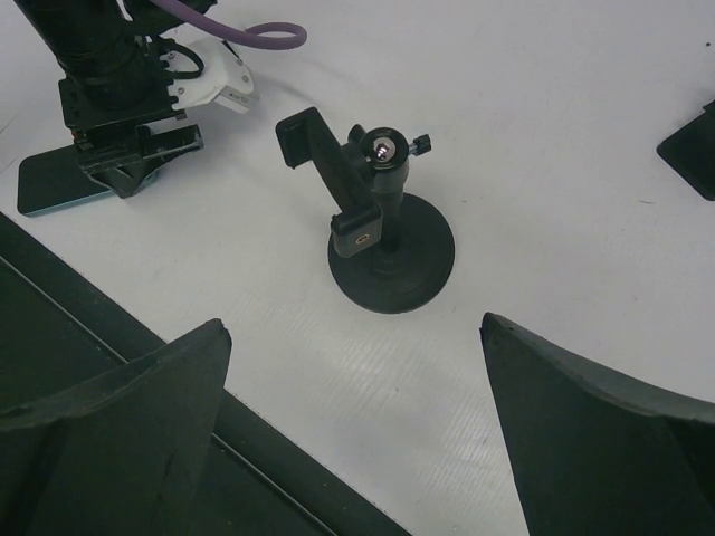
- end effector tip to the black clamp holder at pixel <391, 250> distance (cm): 22
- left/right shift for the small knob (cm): 3 right
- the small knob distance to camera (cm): 23
